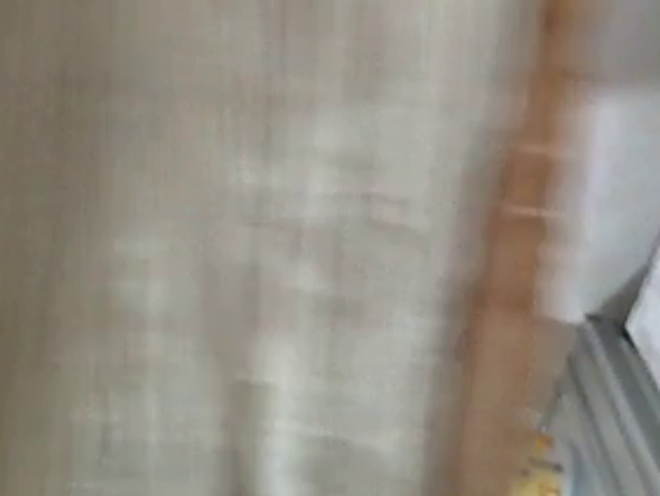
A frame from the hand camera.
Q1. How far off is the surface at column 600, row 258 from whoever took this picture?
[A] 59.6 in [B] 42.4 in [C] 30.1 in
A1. C

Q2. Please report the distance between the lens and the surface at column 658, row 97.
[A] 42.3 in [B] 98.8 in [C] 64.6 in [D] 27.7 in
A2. D

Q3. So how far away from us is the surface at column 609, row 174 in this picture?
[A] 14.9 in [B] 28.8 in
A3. B

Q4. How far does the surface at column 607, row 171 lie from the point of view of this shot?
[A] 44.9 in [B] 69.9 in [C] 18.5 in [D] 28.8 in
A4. D

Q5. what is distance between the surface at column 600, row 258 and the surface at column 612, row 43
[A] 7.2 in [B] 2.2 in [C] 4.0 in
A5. A

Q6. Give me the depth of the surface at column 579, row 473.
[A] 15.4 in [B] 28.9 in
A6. B

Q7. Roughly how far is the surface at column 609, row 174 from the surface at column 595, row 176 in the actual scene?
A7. 0.4 in.

